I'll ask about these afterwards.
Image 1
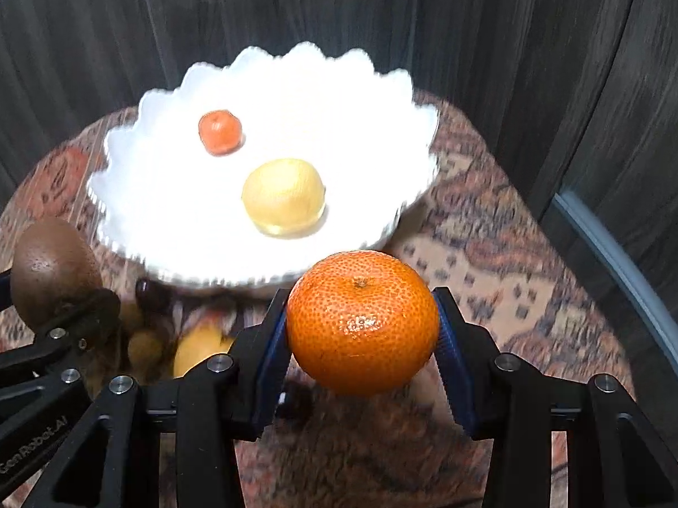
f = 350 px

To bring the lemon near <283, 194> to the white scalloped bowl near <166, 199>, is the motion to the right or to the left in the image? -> left
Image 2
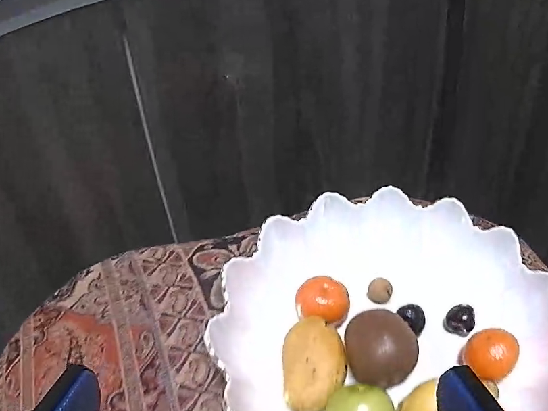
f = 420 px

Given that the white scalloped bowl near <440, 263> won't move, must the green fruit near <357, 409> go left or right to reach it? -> right
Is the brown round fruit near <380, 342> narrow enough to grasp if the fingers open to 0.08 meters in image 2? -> yep
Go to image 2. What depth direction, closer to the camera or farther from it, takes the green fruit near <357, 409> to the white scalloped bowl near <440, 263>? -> farther
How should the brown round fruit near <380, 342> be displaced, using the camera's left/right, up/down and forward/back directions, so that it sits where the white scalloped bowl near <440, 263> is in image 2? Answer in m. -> right by 0.083, up by 0.054 and forward by 0.085
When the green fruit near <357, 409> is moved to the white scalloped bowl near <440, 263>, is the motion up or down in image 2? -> up
